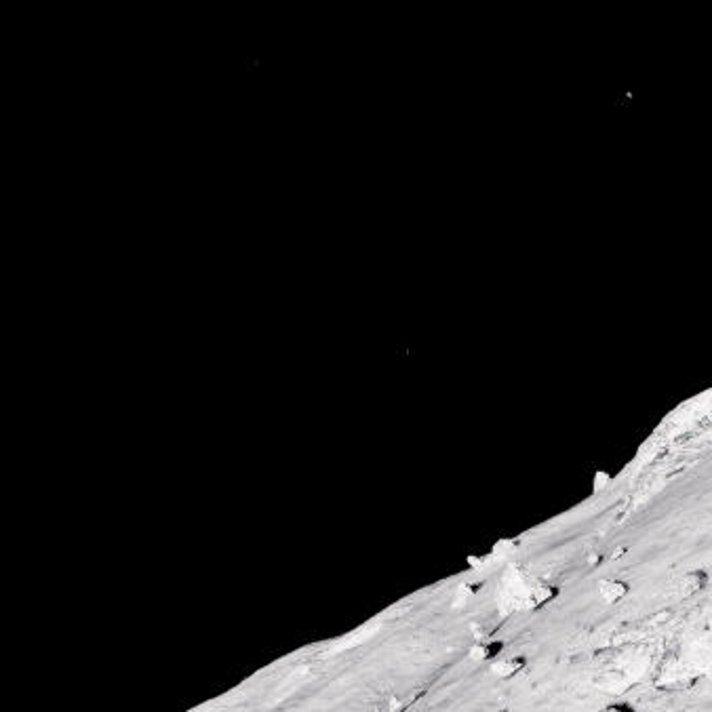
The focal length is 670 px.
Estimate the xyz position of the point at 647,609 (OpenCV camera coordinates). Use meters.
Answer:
(4.87, 4.27, 10.24)

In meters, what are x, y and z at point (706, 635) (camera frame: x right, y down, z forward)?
(4.27, 3.41, 7.34)

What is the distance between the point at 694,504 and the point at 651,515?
1955mm

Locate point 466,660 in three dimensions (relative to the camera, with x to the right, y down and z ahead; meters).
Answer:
(2.71, 7.53, 15.31)

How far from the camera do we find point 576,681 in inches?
380

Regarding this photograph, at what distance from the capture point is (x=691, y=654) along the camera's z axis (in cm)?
725

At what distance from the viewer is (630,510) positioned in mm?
19242

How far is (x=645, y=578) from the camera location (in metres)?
11.5

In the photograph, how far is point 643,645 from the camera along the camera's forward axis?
8.52 metres

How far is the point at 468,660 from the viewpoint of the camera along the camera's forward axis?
15.1 metres

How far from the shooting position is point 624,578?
40.2 ft

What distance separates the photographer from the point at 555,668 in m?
10.6

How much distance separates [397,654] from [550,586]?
64280 mm

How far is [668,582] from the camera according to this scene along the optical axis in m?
10.6
